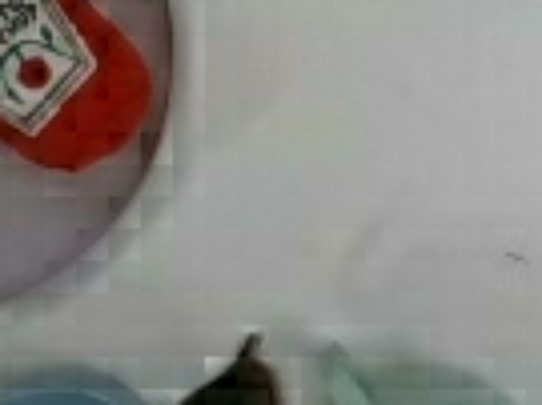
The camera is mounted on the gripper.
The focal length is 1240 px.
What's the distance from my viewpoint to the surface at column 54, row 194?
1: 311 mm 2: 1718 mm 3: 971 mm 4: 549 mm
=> 4: 549 mm
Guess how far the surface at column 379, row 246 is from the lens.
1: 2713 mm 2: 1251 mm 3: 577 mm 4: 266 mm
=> 3: 577 mm
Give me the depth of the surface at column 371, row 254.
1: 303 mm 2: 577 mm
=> 2: 577 mm
